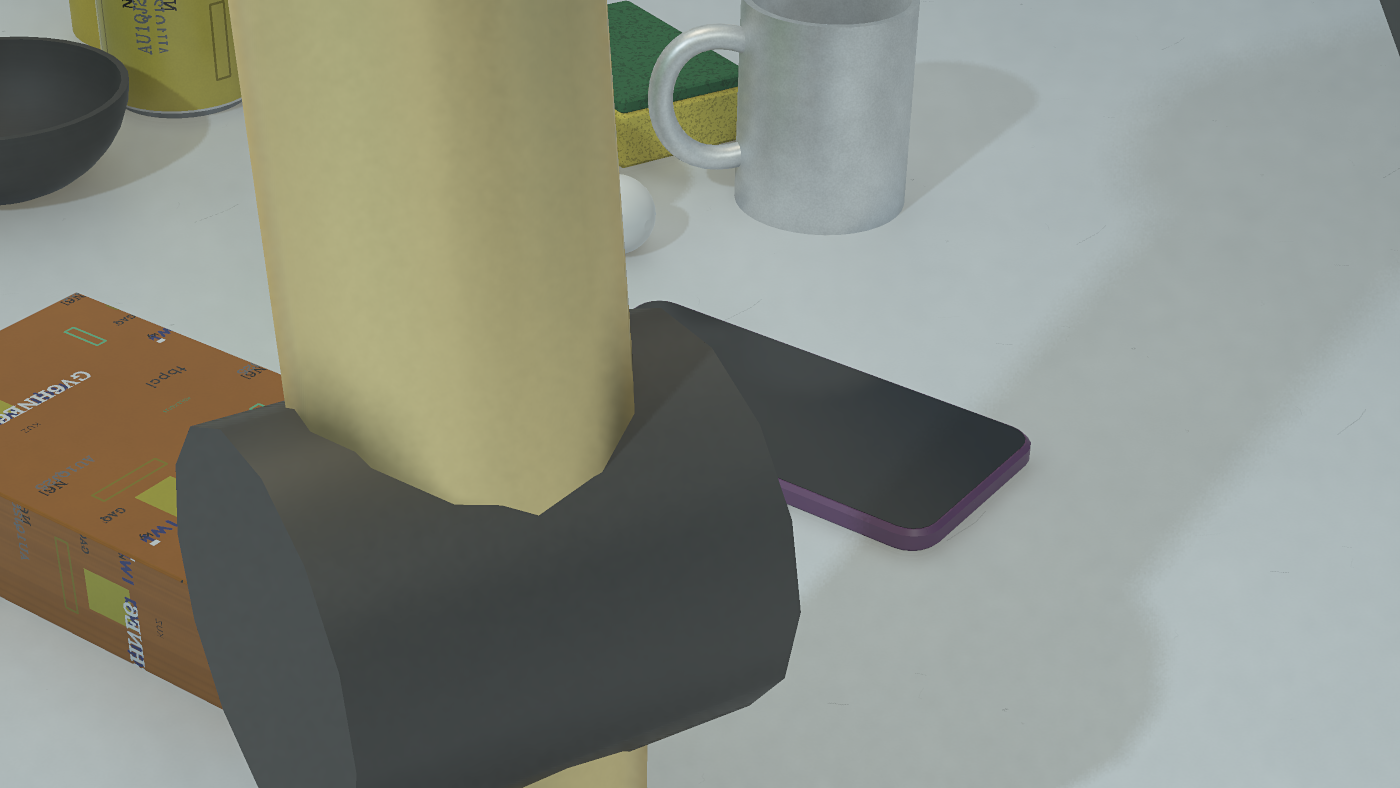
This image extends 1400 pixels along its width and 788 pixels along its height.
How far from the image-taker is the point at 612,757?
0.44m

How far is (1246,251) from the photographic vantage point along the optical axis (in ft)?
2.83

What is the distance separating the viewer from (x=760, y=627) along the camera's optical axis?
1.412ft

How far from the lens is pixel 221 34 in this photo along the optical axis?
935 mm

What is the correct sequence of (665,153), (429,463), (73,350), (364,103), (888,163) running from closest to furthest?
(364,103) < (429,463) < (73,350) < (888,163) < (665,153)

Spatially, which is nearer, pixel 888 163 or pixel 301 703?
pixel 301 703

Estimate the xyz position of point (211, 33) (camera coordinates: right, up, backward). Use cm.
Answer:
(-20.7, 15.3, -93.1)

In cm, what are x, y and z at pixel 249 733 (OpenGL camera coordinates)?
(-9.2, -6.9, -44.6)

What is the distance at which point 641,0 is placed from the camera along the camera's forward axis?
1.08 meters

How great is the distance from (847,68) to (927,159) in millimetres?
110

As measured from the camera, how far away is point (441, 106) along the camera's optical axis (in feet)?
1.22

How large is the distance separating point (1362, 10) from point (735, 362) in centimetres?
49.5

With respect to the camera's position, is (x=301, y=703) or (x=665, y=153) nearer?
(x=301, y=703)

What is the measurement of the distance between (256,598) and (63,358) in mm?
301

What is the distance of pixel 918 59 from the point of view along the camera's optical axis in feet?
3.36

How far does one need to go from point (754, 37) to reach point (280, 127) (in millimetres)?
476

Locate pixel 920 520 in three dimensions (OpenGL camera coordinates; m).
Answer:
(0.068, -0.039, -0.679)

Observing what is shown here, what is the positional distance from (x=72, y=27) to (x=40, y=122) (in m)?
0.13

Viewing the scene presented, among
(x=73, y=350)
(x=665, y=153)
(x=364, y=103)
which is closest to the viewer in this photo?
(x=364, y=103)

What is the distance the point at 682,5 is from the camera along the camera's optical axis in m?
1.08

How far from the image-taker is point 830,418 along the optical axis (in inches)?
28.74

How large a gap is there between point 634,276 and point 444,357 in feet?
1.46
